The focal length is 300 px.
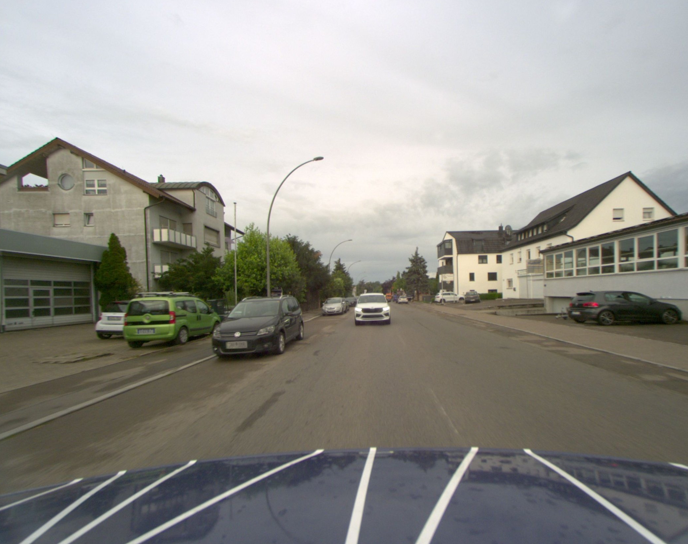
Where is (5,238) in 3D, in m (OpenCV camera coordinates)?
(-14.16, -1.28, 14.45)

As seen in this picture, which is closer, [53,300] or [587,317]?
[587,317]

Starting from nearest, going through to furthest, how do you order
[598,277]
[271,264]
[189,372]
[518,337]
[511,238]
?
1. [189,372]
2. [518,337]
3. [598,277]
4. [271,264]
5. [511,238]

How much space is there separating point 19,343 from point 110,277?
6.38 meters

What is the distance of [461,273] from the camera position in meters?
47.1

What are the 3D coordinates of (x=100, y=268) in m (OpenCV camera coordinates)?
(-13.53, -0.10, 18.52)

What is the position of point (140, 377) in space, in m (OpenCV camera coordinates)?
(-4.48, 2.39, 7.04)

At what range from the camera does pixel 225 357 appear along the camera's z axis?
24.9 ft

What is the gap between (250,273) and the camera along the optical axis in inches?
895

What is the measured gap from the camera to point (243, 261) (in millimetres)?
23453

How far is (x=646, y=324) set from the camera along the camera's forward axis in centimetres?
1223

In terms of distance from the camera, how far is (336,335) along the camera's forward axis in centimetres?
1283

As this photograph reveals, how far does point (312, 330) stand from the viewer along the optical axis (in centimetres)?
1509

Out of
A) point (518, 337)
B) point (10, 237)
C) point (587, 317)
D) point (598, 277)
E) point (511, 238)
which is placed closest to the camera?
point (518, 337)

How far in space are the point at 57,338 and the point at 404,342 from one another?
14.7 metres

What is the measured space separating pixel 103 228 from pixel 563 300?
3460 centimetres

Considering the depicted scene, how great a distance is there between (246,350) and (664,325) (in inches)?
631

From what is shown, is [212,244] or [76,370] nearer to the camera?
[76,370]

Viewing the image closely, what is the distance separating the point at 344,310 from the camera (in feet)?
82.1

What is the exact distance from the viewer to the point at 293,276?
958 inches

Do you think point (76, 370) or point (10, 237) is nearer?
point (76, 370)

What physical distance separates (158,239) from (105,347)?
15.0 metres

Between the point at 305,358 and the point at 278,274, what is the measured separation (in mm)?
15463
